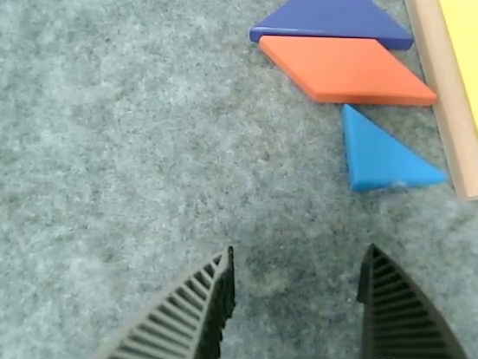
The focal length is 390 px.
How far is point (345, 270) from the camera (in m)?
0.147
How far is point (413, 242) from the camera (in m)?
0.149
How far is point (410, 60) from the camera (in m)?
0.166
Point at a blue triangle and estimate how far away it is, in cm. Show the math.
Position in the image: (381, 155)
Edge pixels: (360, 190), (396, 140)
Apparent size = sqrt((396 - 360)^2 + (190 - 140)^2) = 62 px
Physical size: about 2.3 cm
Depth = focal length * physical size / apparent size = 390 * 2.3 / 62 = 14.5 cm
